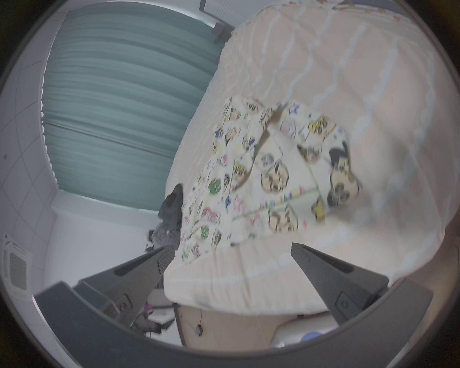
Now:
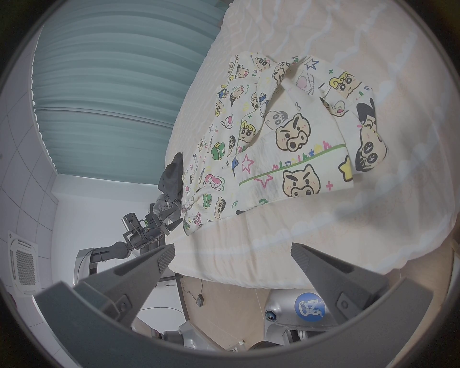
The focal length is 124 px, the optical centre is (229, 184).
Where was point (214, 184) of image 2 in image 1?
[211, 217]
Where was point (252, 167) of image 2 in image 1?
[242, 206]
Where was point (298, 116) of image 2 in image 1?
[278, 164]
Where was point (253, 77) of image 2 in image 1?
[244, 121]
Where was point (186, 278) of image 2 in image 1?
[184, 308]
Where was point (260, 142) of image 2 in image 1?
[249, 184]
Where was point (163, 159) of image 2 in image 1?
[163, 187]
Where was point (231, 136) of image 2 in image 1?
[225, 174]
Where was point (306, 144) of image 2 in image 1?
[286, 187]
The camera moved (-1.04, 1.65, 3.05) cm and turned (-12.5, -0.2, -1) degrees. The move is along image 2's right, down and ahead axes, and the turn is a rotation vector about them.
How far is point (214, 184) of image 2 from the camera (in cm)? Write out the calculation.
In image 1: (211, 217)
Lens distortion: small
Corrected for the turn = (211, 217) rotated by (12.5, 0.2, 1) degrees = (212, 189)
Shift in y = 189 - 184 = 5 px, too small to triangulate
Depth ≈ 29.9 cm
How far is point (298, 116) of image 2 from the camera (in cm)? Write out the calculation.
In image 1: (278, 164)
Lens distortion: too large to triangulate
Depth ≈ 12.1 cm
